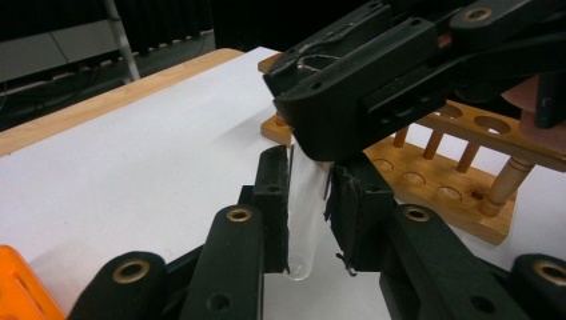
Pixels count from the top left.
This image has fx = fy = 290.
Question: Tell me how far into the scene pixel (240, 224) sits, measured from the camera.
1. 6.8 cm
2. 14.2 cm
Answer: 1

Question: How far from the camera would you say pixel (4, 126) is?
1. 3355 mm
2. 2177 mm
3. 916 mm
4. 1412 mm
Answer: 4

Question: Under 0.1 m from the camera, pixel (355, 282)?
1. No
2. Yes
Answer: 1

